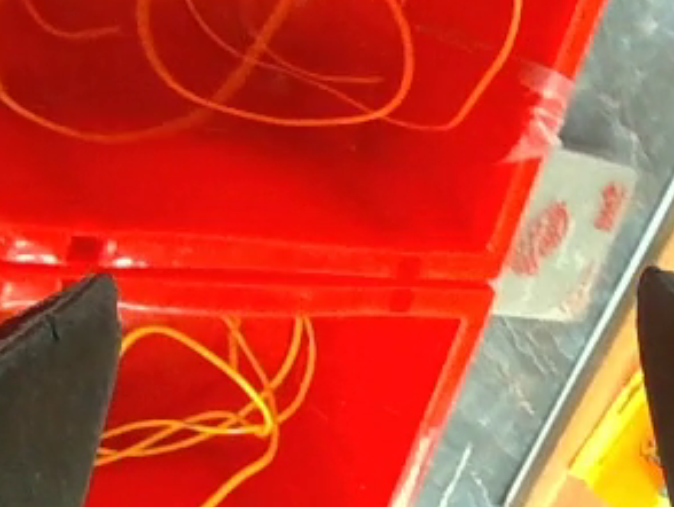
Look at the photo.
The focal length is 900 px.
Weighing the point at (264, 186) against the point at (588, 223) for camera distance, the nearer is the point at (264, 186).
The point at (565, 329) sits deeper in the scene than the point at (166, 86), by 0.151 meters.
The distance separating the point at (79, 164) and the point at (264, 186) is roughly 0.050 meters.
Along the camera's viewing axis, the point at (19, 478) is 0.113 meters out.
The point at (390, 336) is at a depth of 0.284 meters.
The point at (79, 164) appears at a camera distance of 0.227 meters.
